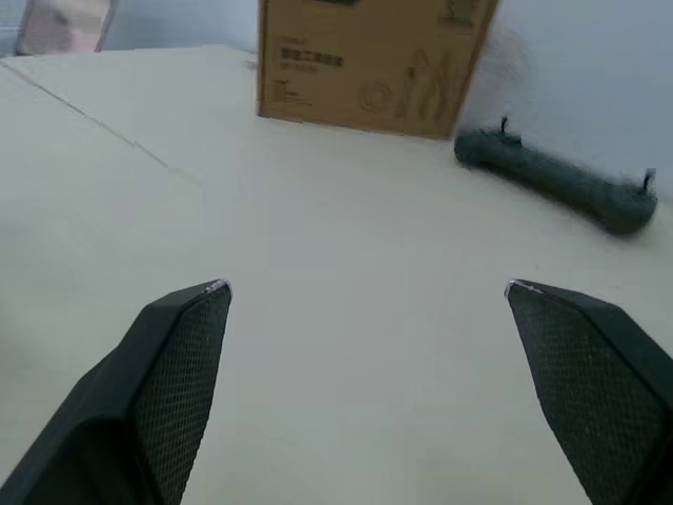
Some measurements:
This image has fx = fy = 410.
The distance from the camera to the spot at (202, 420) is 3.2 inches.
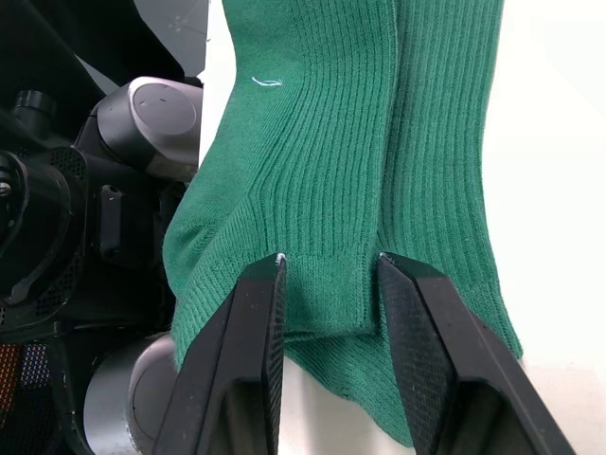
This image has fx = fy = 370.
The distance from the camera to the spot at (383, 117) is 4.7 inches.
